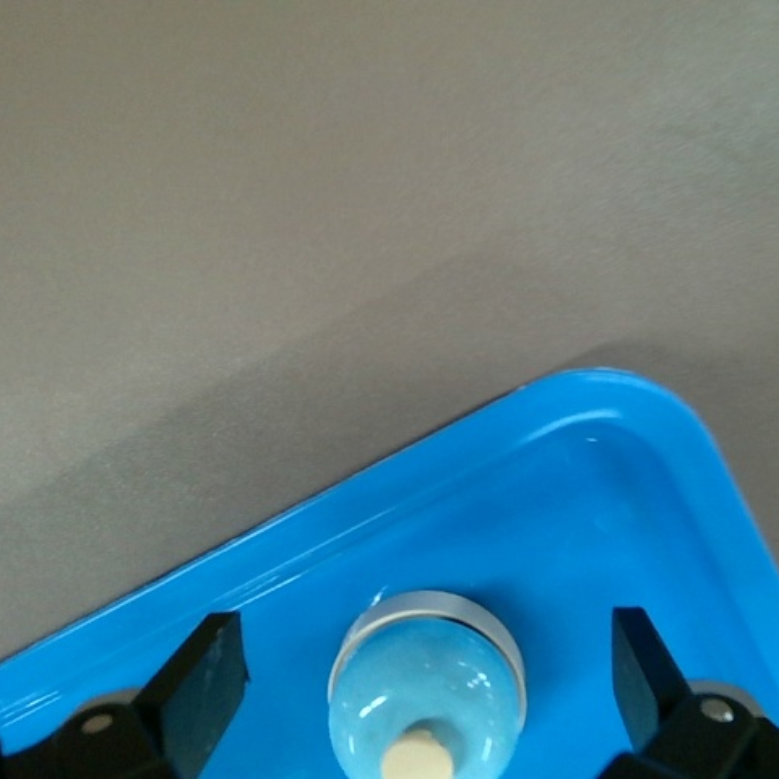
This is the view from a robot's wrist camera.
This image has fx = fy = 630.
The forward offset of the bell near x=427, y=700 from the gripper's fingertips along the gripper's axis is 0.013 metres.
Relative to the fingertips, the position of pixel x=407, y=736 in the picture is lower.
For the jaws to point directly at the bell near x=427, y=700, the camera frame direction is down.
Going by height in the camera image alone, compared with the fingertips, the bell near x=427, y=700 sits lower.
